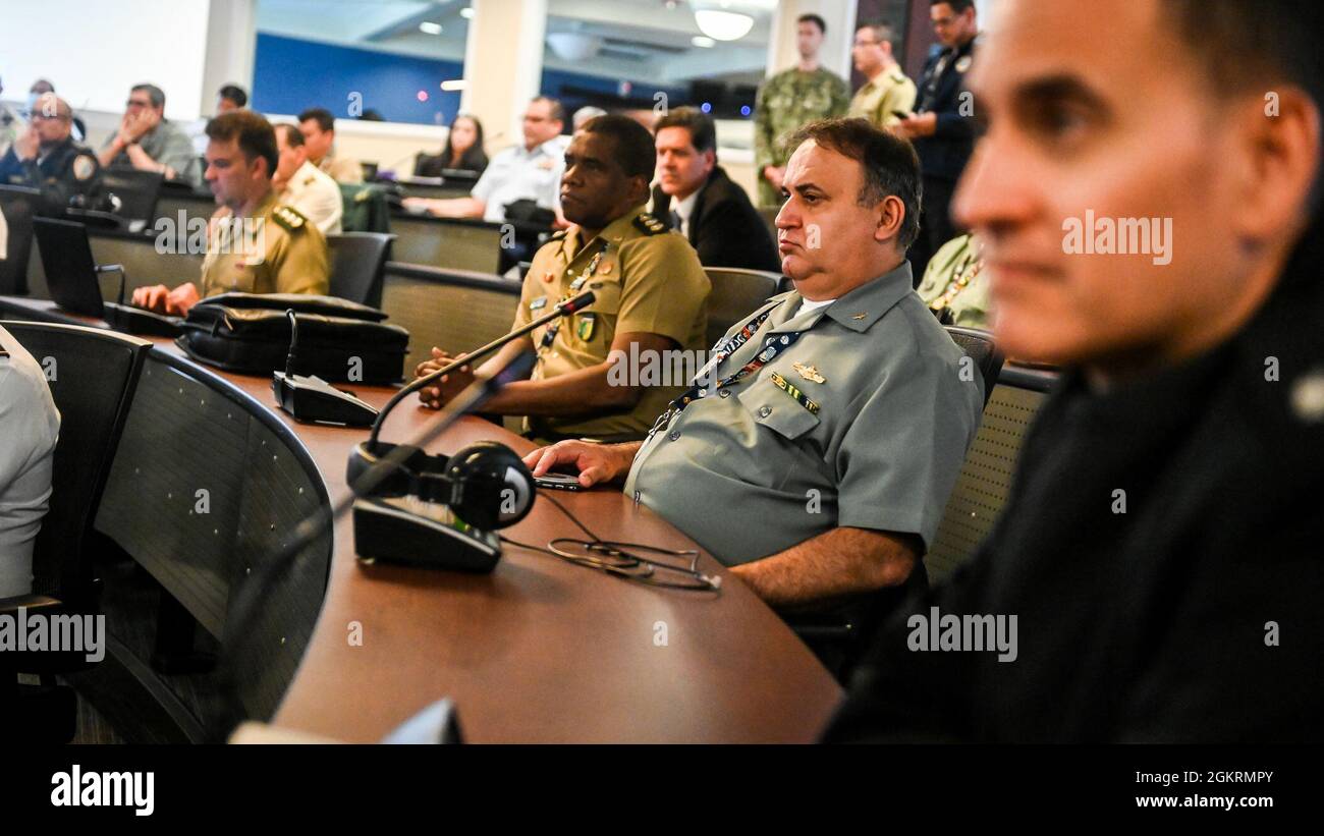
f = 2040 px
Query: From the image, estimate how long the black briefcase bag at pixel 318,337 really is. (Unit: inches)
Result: 15.9 in
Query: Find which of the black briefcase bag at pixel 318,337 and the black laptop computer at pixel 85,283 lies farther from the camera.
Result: the black laptop computer
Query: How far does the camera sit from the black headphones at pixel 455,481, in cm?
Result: 237.2 cm
